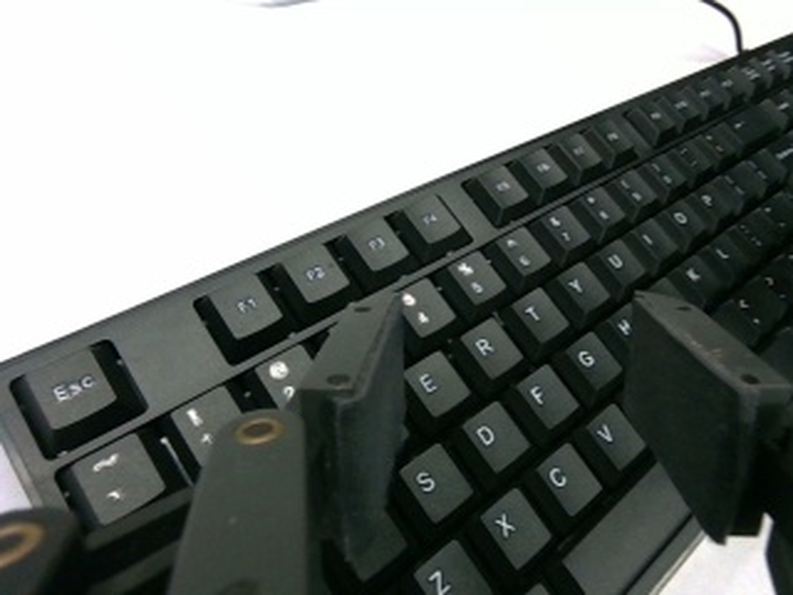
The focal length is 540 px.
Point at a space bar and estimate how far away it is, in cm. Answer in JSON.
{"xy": [603, 566], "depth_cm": 12.8}
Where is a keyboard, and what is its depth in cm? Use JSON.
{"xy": [657, 199], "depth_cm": 19.7}
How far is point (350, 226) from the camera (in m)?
0.151
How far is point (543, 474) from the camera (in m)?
0.133
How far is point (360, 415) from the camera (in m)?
0.073
